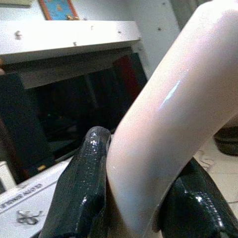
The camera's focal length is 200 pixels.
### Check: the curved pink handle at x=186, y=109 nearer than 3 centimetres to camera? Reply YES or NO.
NO

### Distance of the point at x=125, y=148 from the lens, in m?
0.062 metres

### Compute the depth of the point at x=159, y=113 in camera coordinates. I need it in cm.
5.8 centimetres

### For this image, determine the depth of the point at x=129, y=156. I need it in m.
0.061 metres

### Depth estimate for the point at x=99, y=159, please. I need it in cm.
6.3 centimetres

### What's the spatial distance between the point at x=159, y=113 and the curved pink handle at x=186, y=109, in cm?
0.7 centimetres

